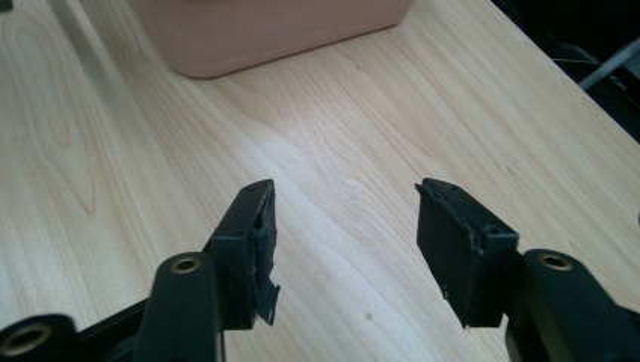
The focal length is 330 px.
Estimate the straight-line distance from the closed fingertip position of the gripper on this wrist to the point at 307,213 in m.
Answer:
0.110

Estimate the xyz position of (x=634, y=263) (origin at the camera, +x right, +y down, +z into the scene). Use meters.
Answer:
(0.260, 0.068, 0.270)

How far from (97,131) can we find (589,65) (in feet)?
6.598

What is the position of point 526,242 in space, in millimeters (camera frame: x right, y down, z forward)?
(161, 48, 254)

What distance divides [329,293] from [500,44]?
0.347m

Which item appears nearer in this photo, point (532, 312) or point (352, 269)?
point (532, 312)

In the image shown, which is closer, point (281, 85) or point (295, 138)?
point (295, 138)

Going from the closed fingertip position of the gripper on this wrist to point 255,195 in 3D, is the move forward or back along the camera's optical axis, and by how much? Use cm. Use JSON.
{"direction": "back", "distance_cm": 2.2}

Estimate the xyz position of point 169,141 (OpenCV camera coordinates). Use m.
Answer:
(-0.100, -0.027, 0.219)

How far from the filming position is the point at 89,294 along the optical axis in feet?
0.555

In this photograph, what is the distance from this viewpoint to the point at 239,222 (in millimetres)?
75

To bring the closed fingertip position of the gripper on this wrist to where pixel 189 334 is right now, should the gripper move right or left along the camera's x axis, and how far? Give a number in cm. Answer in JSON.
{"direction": "left", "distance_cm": 2.9}

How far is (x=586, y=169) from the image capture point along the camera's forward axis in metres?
0.310

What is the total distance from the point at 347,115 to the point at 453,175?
0.099 meters

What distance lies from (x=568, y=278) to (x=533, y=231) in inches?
9.24

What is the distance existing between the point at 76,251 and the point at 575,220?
364 mm

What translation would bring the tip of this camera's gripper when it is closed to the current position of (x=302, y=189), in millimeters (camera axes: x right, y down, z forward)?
(-20, -1, 115)

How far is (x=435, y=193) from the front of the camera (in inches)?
3.58

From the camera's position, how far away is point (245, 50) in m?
0.244

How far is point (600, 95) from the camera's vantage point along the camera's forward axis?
157.6cm

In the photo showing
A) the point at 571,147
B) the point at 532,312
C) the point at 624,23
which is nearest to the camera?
the point at 532,312

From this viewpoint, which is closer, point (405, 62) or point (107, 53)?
point (107, 53)

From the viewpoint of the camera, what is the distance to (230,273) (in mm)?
70

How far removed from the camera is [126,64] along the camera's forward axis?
23.9 cm

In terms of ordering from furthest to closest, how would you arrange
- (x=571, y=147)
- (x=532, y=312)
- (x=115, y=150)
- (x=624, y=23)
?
1. (x=624, y=23)
2. (x=571, y=147)
3. (x=115, y=150)
4. (x=532, y=312)

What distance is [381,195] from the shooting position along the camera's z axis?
241 mm
